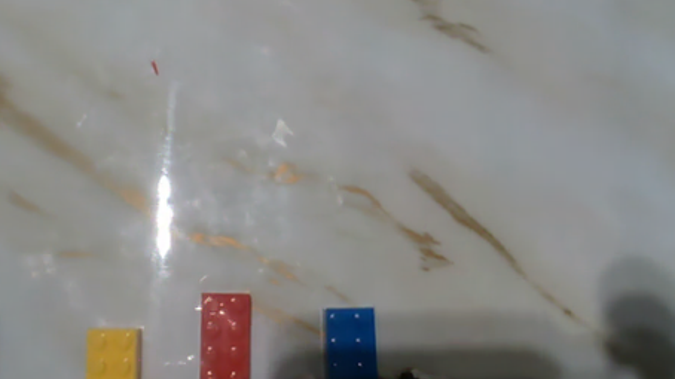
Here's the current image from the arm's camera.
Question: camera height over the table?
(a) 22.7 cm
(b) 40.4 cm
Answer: a

